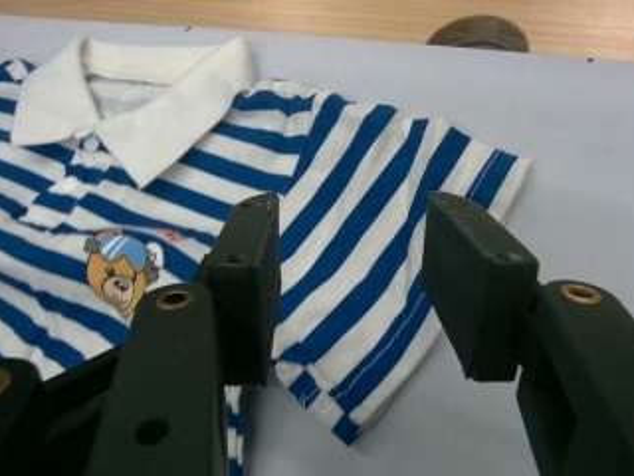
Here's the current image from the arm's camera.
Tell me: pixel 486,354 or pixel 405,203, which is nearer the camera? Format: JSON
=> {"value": "pixel 486,354"}
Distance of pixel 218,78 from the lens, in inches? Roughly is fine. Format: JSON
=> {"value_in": 8}
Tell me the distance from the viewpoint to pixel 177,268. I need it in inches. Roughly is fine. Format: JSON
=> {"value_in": 7}
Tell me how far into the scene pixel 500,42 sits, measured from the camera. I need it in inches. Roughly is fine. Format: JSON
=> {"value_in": 8}
